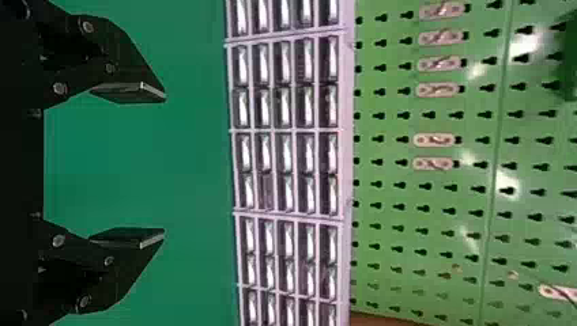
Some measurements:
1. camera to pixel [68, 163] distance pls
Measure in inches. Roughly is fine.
Its depth is about 12 in.
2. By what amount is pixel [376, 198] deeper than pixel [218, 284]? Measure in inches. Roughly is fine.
That's about 4 in.
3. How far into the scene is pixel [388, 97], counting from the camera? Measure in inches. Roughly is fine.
Estimated at 24 in.
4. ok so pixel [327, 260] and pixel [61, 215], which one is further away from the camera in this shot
It would be pixel [327, 260].
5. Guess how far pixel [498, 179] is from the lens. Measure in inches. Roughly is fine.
23 in, roughly.
